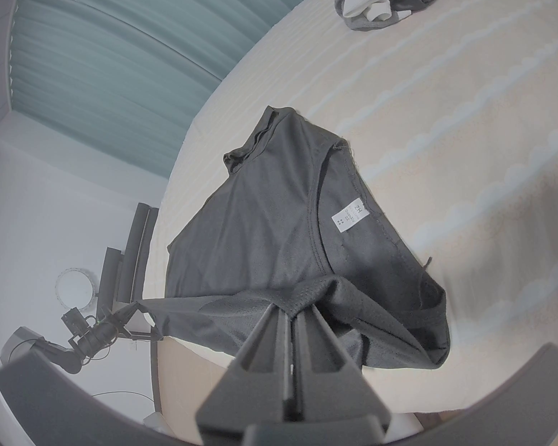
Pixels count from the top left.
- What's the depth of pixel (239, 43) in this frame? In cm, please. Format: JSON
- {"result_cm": 99.3}
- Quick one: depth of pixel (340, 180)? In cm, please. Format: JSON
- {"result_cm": 18.4}
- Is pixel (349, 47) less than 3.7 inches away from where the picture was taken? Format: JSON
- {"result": false}
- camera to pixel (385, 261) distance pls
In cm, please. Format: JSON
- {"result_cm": 13.4}
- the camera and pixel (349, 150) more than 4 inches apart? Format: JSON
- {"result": true}
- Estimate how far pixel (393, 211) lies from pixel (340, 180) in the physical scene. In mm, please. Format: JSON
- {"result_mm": 63}
